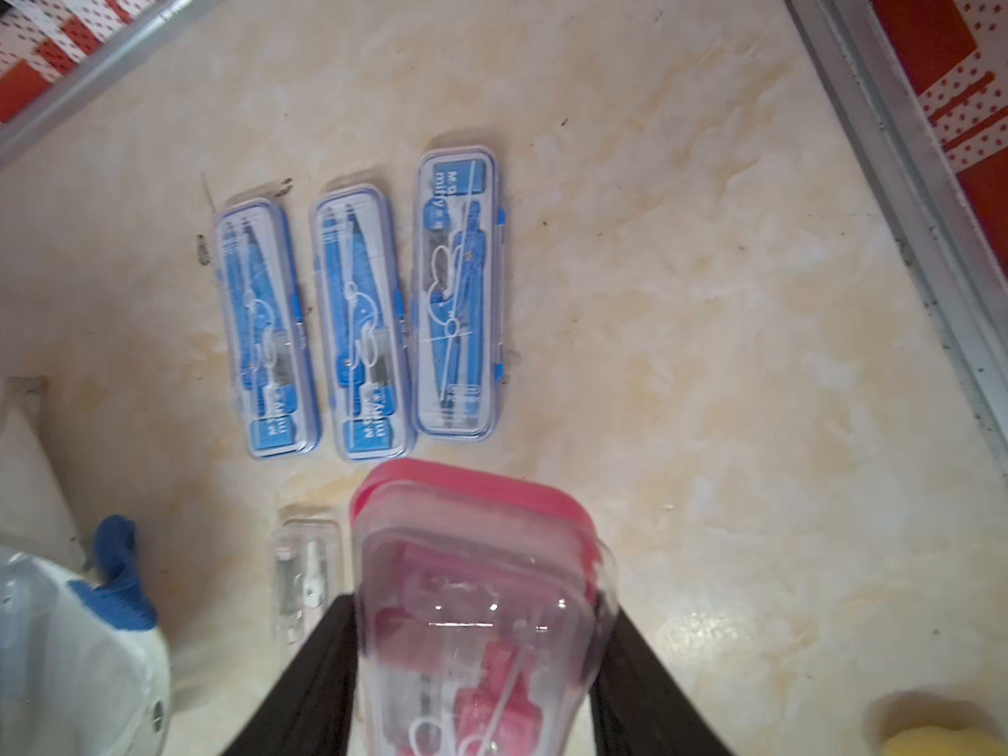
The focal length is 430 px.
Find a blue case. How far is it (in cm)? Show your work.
Location: (266, 336)
Opposite edges: (242, 198), (284, 455)
Size in pixels = sqrt((284 - 242)^2 + (455 - 198)^2) = 260 px
Physical size ≈ 16.3 cm
Distance from the camera = focal length * physical size / size in pixels = 430 * 16.3 / 260 = 27.0 cm
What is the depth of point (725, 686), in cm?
23.2
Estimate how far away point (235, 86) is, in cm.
31.0
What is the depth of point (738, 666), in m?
0.231
